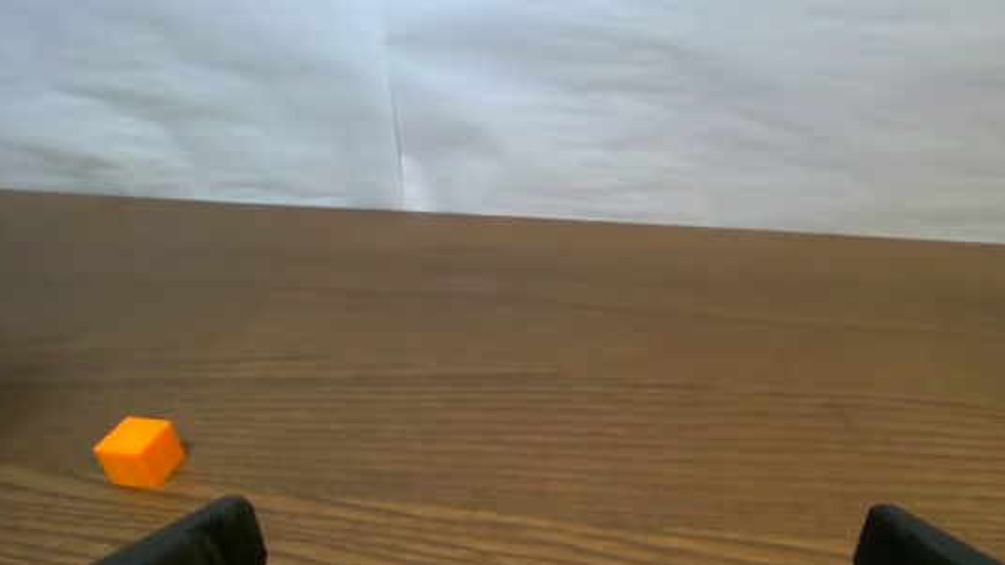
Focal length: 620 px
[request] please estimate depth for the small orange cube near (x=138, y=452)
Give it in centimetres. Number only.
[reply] 32.0
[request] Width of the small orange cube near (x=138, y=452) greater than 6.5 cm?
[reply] No.
